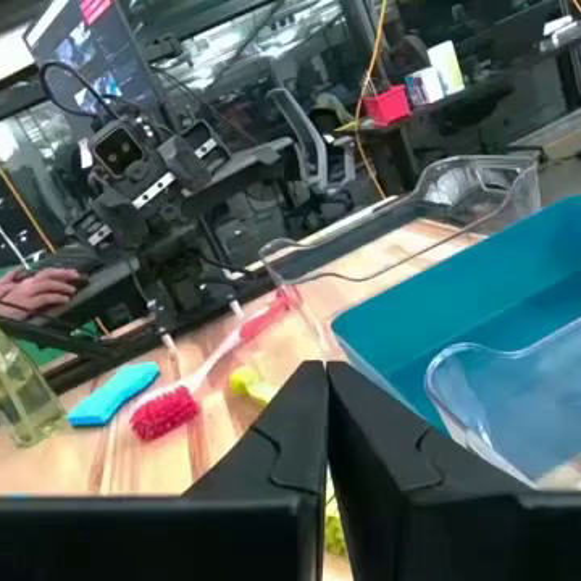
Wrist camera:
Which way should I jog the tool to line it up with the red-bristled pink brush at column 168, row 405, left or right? Left
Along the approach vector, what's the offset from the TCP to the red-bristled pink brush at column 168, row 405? Roughly 351 mm
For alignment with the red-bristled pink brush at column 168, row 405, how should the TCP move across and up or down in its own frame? Left: 124 mm / down: 236 mm
